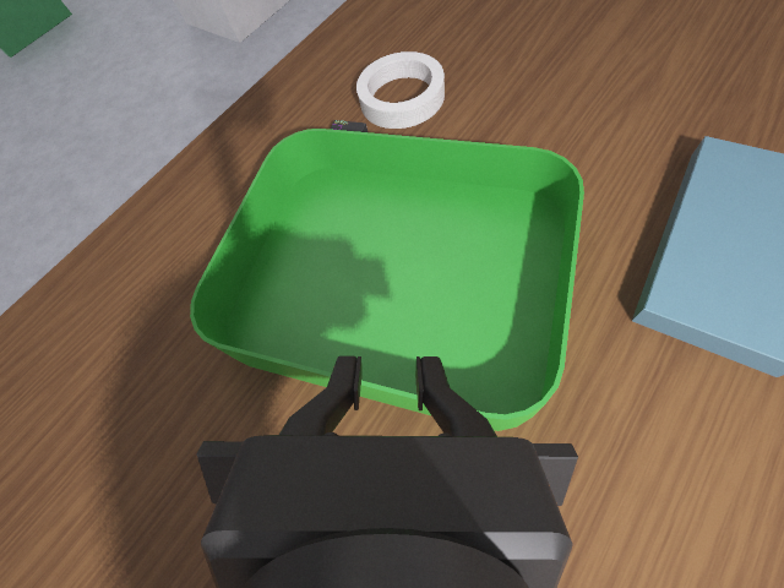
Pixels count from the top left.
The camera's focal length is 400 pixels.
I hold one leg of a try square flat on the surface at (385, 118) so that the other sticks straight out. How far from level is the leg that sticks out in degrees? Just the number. 0
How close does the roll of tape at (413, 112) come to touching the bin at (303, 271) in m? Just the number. 0.07
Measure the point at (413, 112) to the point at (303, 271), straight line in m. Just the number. 0.22
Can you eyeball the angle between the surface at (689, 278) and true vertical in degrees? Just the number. 90
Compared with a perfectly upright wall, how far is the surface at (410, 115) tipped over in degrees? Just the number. 1
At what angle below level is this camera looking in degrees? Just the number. 62
